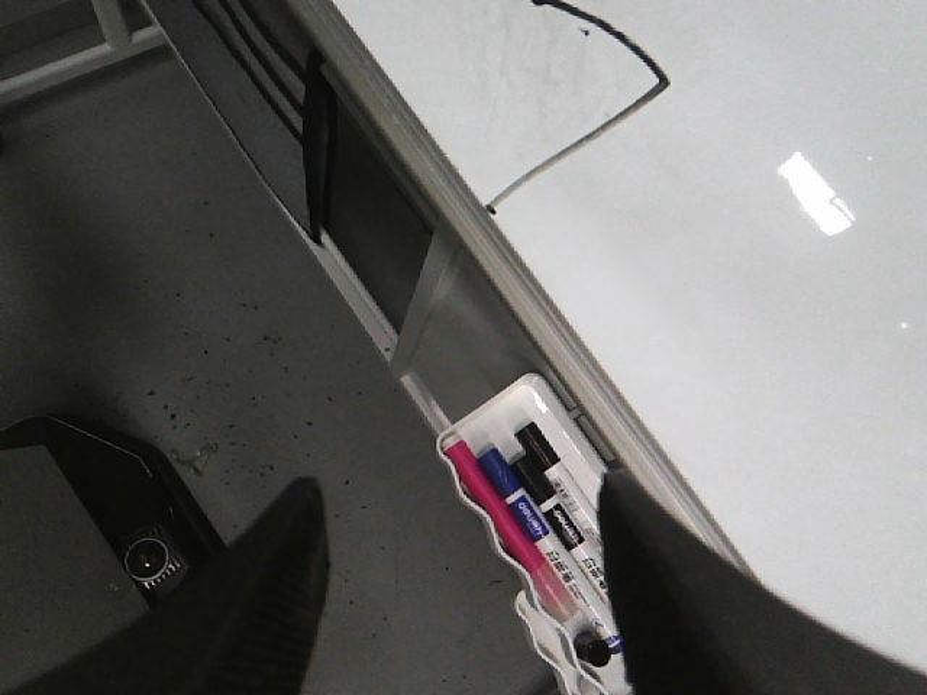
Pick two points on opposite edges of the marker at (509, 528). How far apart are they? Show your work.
Physical size ≈ 13.4 cm
Edge pixels: (448, 438), (570, 619)
Size in the image = √((570 - 448)² + (619 - 438)²) = 218 px
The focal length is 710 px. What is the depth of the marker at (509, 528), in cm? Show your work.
Depth = focal length × physical size / size in the image = 710 × 13.4 / 218 = 43.6 cm
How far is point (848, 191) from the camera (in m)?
0.257
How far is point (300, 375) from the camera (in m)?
1.130
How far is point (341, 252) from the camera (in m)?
0.727
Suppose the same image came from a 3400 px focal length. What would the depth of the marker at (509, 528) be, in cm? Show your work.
Depth = focal length × physical size / size in the image = 3400 × 13.4 / 218 = 209.0 cm
